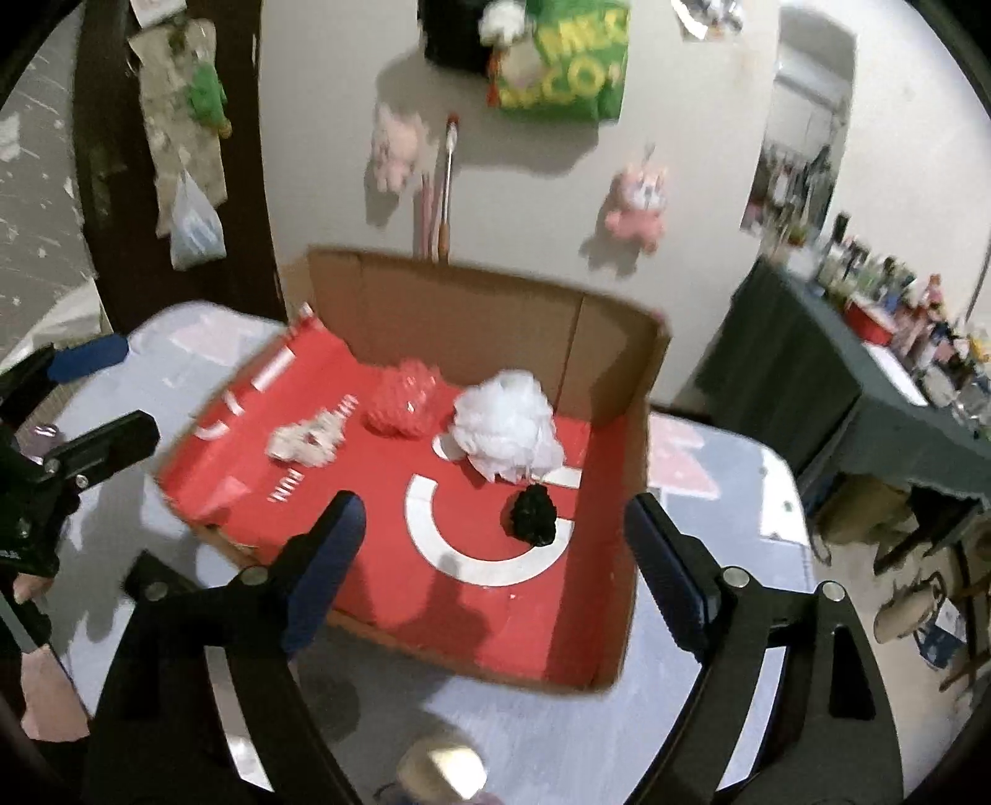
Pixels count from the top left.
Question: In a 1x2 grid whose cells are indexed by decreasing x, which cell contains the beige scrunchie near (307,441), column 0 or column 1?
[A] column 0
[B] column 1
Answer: [B] column 1

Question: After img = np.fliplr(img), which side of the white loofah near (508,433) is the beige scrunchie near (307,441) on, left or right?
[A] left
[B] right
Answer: [B] right

